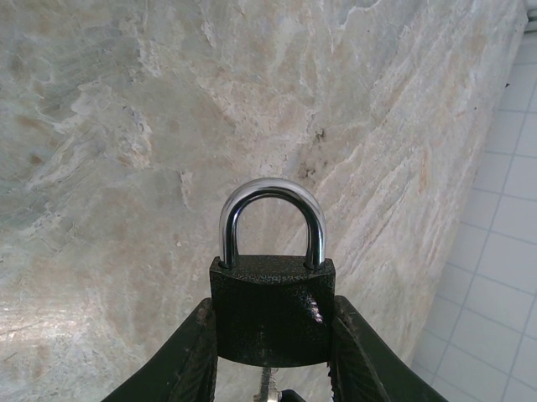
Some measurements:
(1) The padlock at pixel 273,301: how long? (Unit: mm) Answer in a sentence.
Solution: Taking its longest dimension, the padlock at pixel 273,301 measures about 51 mm.
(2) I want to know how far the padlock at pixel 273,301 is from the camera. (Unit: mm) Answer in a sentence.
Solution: Measured from the camera, the padlock at pixel 273,301 is 86 mm away.
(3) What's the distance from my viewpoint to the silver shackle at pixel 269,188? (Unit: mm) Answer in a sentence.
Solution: The range from the camera to the silver shackle at pixel 269,188 is 89 mm.
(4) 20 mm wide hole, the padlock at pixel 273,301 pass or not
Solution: no
